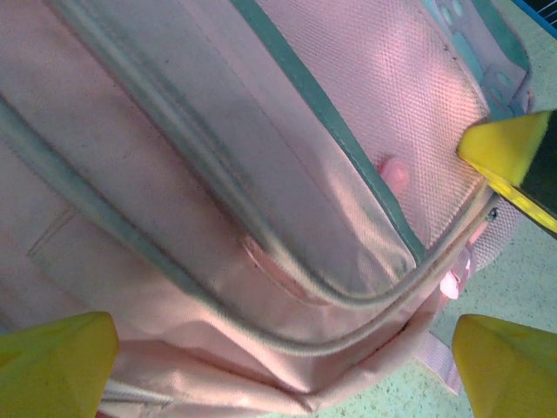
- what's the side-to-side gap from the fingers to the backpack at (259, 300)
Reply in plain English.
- Laterally, the backpack lies away from the gripper tips by 0.008 m to the left.
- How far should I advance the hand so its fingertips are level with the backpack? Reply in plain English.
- The along-axis distance from the fingertips to the backpack works out to 0.023 m.
